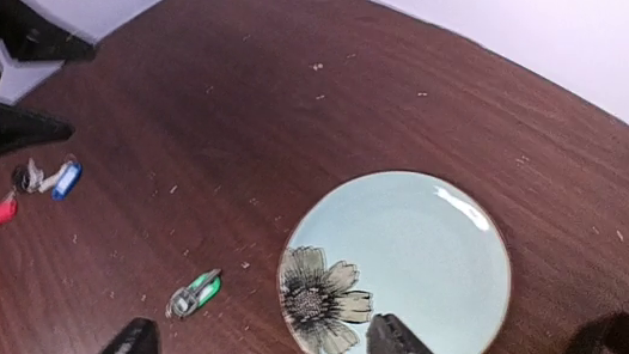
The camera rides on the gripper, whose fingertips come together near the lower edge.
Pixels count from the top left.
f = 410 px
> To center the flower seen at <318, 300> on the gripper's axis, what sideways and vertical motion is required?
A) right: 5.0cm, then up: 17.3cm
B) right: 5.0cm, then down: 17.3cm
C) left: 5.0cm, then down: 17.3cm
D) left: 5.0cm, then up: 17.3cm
B
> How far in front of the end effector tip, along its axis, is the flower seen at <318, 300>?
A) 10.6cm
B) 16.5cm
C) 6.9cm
B
